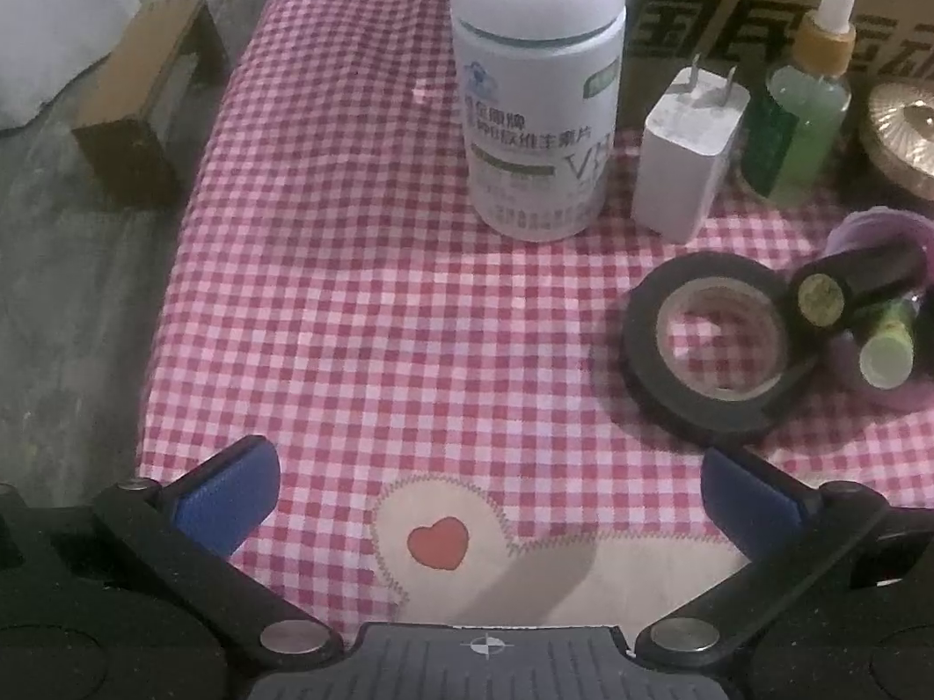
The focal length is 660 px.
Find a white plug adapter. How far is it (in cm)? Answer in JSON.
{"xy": [691, 148], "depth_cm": 19.9}
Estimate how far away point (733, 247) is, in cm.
23.4
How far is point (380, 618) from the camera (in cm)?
16.9
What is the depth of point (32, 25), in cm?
92.3
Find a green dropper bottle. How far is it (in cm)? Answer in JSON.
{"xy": [806, 106], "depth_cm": 20.2}
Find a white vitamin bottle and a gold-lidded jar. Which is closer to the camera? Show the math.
White vitamin bottle: at (536, 74), depth: about 17.3 cm
Gold-lidded jar: at (924, 151), depth: about 20.2 cm
Comparison: 17.3 < 20.2
Closer: white vitamin bottle
